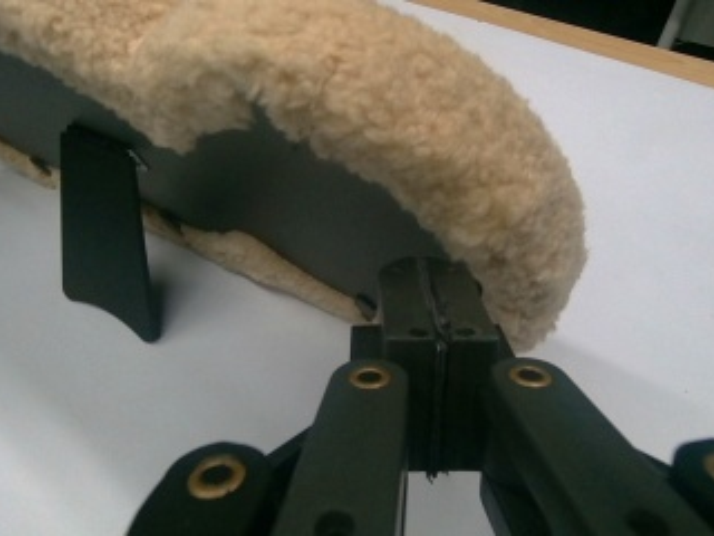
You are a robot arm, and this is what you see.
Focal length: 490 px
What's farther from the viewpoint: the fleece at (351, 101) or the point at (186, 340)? the point at (186, 340)
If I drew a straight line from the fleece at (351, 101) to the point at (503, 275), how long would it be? 47 mm
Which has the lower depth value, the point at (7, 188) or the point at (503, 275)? the point at (503, 275)
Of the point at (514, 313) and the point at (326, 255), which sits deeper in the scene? the point at (326, 255)
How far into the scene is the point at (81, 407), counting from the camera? 169 mm
